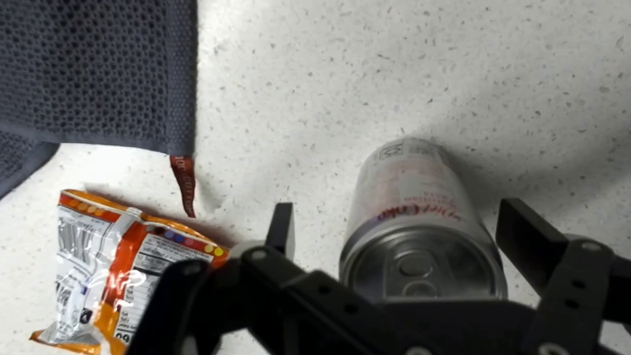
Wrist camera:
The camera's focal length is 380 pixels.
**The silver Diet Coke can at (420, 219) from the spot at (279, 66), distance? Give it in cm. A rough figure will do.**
Approx. 12 centimetres

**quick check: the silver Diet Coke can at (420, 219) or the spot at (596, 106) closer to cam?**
The silver Diet Coke can at (420, 219)

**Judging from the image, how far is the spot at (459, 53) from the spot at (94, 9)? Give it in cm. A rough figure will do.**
Approx. 19 centimetres

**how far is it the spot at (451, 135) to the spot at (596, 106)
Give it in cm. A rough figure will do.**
Approx. 7 centimetres

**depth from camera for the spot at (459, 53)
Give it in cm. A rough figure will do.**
Approx. 19 centimetres

